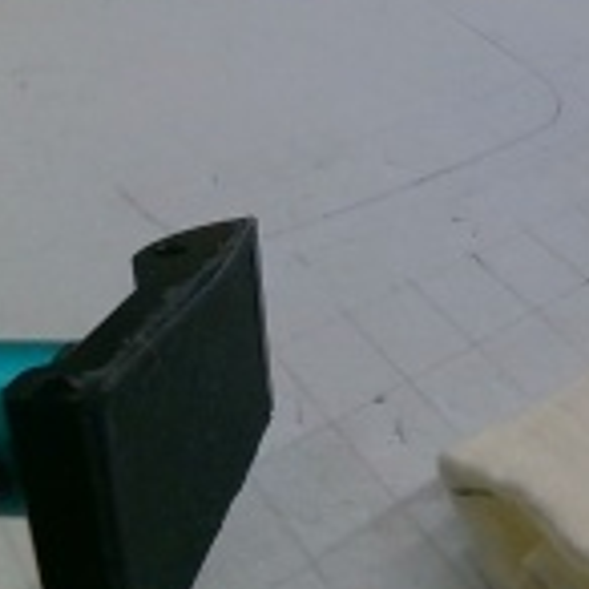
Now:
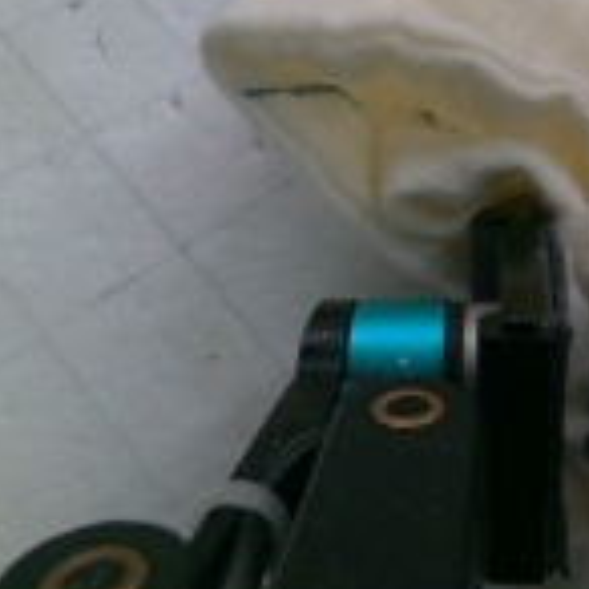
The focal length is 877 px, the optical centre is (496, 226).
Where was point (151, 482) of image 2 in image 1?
out of view
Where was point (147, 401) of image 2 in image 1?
out of view
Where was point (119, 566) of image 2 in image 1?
on the gripper
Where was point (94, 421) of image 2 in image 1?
out of view
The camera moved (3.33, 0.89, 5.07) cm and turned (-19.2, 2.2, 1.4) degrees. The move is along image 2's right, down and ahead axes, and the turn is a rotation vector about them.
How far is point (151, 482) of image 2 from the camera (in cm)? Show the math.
Match in image 1: out of view, so can't triangulate
Depth by eye ~ 9.8 cm
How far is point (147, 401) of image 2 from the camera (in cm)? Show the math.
Match in image 1: out of view, so can't triangulate
Depth by eye ~ 10.3 cm
